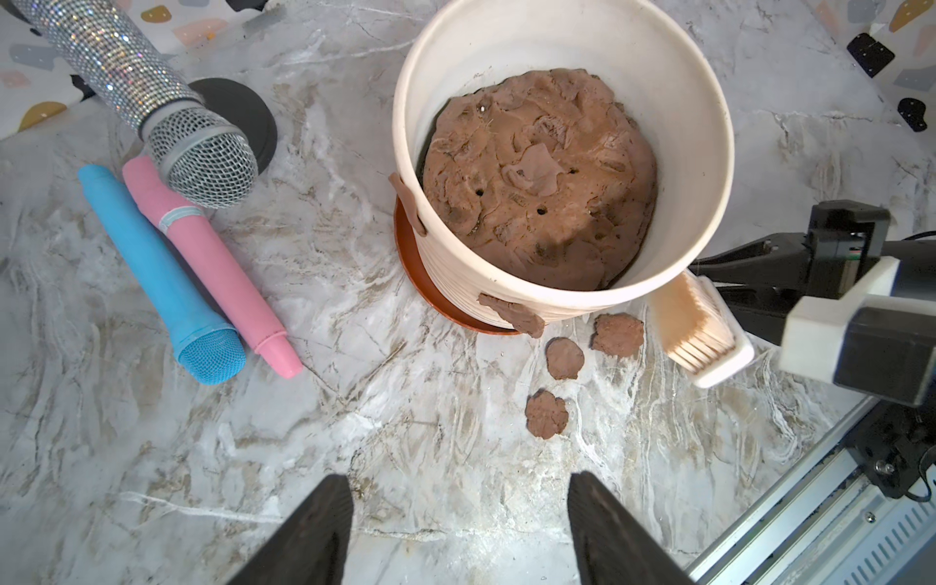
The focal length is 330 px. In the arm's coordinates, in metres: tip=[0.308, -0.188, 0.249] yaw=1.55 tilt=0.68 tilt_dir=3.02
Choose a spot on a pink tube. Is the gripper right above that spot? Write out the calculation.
Pink tube: at (180, 220)
Going straight down, the gripper lands at: (442, 409)
Gap right in the image ~ -0.240 m
Gap up in the image ~ 0.161 m
Image right, in the arm's axes = (cos(yaw), sin(yaw)) = (cos(1.55), sin(1.55)) = (0.021, 1.000)
Image up, in the arm's axes = (-sin(yaw), cos(yaw)) = (-1.000, 0.021)
Move = gap right * image right + gap up * image up = -0.240 * (0.021, 1.000) + 0.161 * (-1.000, 0.021) = (-0.166, -0.237) m
Target = tip + move = (0.308, -0.188) + (-0.166, -0.237) = (0.142, -0.425) m
Length of the move = sqrt((-0.166)**2 + (-0.237)**2) = 0.289 m
Lined up (within 0.02 m)? 0.289 >= 0.02, so no
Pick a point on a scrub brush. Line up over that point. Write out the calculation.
Scrub brush: at (707, 344)
Going straight down, the gripper lands at: (442, 409)
Gap right in the image ~ 0.151 m
Gap up in the image ~ 0.048 m
Image right, in the arm's axes = (cos(yaw), sin(yaw)) = (cos(1.55), sin(1.55)) = (0.021, 1.000)
Image up, in the arm's axes = (-sin(yaw), cos(yaw)) = (-1.000, 0.021)
Move = gap right * image right + gap up * image up = 0.151 * (0.021, 1.000) + 0.048 * (-1.000, 0.021) = (-0.045, 0.152) m
Target = tip + move = (0.308, -0.188) + (-0.045, 0.152) = (0.263, -0.036) m
Length of the move = sqrt((-0.045)**2 + 0.152**2) = 0.159 m
Lined up before moving (within 0.02 m)? 0.159 >= 0.02, so no
